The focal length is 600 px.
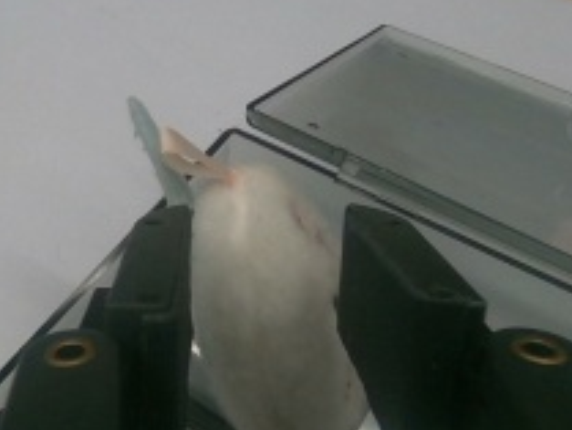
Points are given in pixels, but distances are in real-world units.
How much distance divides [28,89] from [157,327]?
189 millimetres

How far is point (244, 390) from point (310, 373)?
1.1cm

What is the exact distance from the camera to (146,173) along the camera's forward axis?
20.2cm

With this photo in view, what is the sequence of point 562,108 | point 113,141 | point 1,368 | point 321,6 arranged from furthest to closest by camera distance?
point 321,6, point 562,108, point 113,141, point 1,368

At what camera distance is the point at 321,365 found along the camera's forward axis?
10.2cm

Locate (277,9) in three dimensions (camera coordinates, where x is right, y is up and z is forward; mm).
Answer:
(-5, 94, 273)

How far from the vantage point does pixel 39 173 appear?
197 mm

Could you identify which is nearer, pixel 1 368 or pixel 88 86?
pixel 1 368

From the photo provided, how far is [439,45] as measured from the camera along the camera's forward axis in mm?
258

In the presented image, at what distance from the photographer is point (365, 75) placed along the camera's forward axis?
24.4 cm

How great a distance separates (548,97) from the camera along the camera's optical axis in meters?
0.243

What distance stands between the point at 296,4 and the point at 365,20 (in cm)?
3.2

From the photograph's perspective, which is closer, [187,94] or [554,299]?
[554,299]

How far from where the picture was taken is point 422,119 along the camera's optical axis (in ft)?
0.759

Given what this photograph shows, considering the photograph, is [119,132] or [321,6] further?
[321,6]

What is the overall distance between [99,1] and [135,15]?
21 millimetres

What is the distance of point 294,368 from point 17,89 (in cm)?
18.0

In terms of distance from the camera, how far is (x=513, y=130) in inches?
9.10

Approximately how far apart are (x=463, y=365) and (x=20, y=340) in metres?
0.127

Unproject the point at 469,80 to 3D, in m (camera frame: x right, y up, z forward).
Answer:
(0.070, 0.053, 0.245)

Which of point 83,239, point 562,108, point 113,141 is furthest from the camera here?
point 562,108

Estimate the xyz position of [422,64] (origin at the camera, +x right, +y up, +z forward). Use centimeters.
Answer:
(5.4, 6.1, 25.0)

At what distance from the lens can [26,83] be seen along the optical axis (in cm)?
22.5
